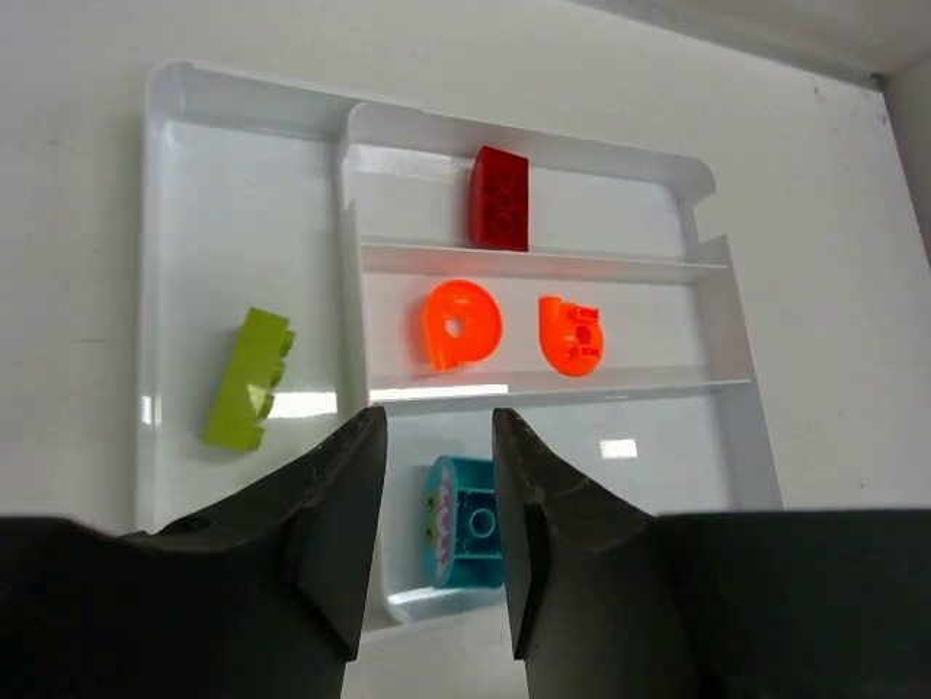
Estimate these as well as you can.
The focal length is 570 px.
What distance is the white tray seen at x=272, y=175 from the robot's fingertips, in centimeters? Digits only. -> 22
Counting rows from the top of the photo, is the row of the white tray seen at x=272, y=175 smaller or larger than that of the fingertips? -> smaller
